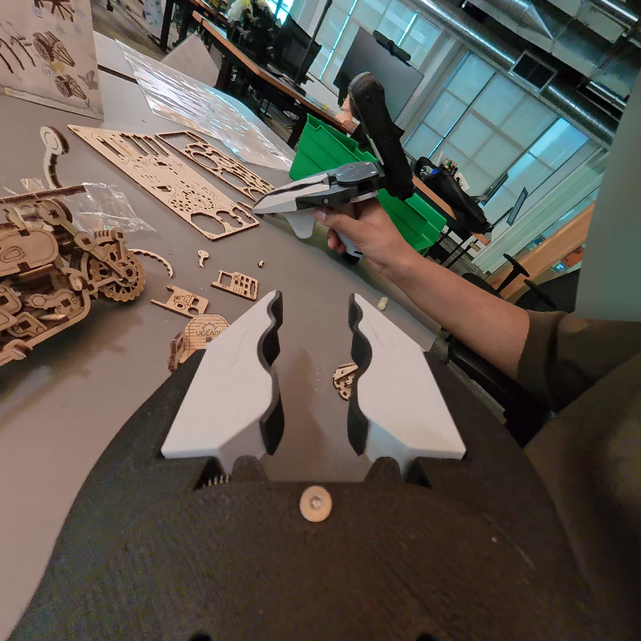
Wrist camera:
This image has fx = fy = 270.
range to pixel (87, 258)	14.1 cm.
farther one between pixel (214, 395) and pixel (515, 70)	Pixel (515, 70).
pixel (576, 140) depth from viewpoint	479.4 cm.
est. distance pixel (87, 258) to pixel (214, 395)	12.5 cm.
line length pixel (576, 140) to pixel (515, 70)	168.3 cm.
pixel (229, 182) camera distance	35.2 cm.
pixel (384, 241) depth	32.7 cm.
